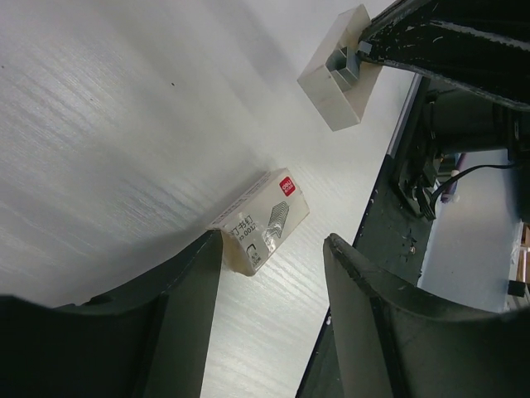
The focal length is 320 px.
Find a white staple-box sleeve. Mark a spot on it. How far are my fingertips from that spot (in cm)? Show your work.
Where the fingertips would meet: at (271, 241), depth ≈ 14.9 cm
White staple-box sleeve: at (263, 219), depth ≈ 15.9 cm
Ahead = object depth − fingertip depth = 15.9 − 14.9 = 1.0 cm
Right of the fingertips ≈ -0.4 cm
Down from the fingertips ≈ -0.9 cm
Total distance = √(ahead² + right² + down²) = √(1.0² + (-0.4)² + (-0.9)²) = 1.4 cm
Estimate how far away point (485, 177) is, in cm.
51.6
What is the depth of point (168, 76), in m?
0.140
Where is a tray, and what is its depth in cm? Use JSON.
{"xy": [339, 70], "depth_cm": 14.6}
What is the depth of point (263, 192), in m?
0.160
